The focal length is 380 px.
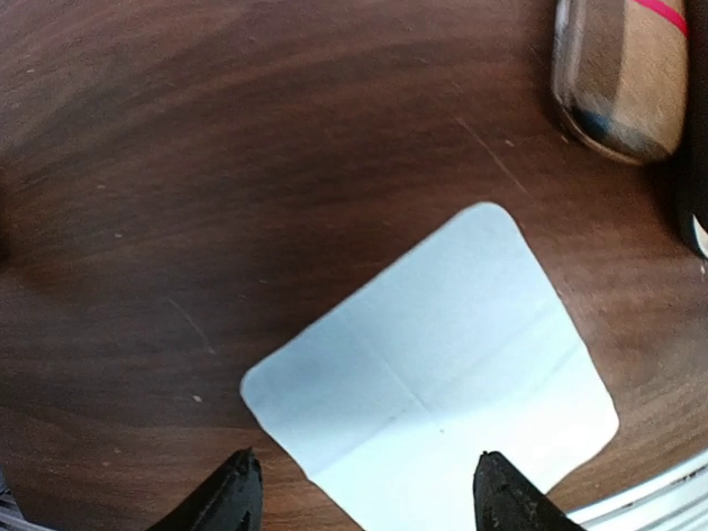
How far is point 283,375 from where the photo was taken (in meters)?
0.151

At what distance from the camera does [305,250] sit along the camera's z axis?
0.149m

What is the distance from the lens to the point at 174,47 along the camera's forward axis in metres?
0.146

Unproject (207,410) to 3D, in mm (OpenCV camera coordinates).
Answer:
(-67, 65, 154)

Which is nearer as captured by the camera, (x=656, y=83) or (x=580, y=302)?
(x=656, y=83)

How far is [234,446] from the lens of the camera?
15.5 centimetres

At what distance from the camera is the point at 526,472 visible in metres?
0.149

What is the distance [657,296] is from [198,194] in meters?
0.219

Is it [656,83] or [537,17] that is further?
[537,17]

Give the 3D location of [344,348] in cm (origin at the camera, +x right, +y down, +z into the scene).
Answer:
(-0.4, 3.3, 15.0)

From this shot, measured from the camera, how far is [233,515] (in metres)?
0.072

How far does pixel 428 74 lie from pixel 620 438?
7.89 inches

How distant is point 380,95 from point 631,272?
13.8 centimetres

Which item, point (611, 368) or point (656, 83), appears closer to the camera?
point (656, 83)

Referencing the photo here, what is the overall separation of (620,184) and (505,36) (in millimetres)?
86

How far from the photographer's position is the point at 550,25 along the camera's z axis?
0.139m

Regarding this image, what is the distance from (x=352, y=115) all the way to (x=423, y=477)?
16.0 centimetres

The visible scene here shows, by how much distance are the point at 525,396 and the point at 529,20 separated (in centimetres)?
17.4

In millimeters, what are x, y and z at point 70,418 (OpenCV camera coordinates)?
(-159, 83, 159)

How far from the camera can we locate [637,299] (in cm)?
14.4

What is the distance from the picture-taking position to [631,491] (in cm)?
14.9
